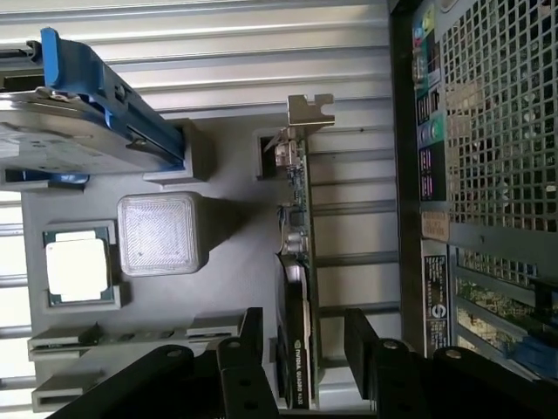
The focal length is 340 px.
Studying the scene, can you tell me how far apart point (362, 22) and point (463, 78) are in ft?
0.38

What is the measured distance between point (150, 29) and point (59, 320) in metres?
0.23

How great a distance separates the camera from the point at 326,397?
268 mm

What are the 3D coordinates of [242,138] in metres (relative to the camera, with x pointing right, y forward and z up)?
(-0.027, 0.261, 0.057)

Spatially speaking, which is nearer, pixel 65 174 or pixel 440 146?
pixel 440 146

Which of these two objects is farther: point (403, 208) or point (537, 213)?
point (403, 208)

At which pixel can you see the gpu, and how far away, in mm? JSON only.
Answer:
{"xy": [296, 263], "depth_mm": 186}

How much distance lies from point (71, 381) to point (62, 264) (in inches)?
3.34

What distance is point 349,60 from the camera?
0.861 ft

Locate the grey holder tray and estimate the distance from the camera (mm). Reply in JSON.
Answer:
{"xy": [236, 289], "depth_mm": 260}

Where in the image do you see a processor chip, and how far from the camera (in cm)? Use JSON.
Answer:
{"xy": [79, 271], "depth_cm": 24.3}

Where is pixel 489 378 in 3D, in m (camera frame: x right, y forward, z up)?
(0.053, 0.085, -0.041)

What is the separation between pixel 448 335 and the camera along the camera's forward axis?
24.4cm

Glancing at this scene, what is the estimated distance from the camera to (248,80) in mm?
264

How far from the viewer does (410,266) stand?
0.25 meters

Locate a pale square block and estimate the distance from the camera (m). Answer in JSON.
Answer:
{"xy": [159, 230], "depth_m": 0.117}

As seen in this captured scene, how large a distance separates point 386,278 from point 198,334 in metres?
0.15

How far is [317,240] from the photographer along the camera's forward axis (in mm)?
266

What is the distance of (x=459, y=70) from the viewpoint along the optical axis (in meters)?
0.18

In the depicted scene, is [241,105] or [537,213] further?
[241,105]

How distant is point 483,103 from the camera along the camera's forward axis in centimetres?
16.5
